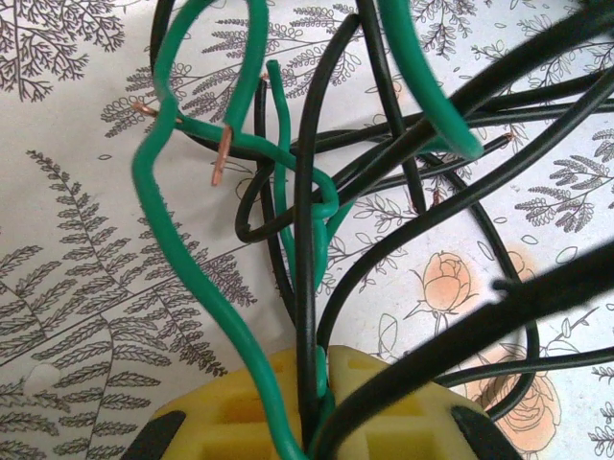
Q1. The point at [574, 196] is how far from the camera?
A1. 13.6 centimetres.

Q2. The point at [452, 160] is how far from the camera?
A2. 12.6 centimetres.

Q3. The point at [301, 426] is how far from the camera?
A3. 6.2 centimetres.

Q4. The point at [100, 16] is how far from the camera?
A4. 11.6 centimetres.

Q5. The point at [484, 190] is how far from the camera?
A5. 7.0 centimetres.

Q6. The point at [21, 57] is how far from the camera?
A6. 10.6 centimetres.

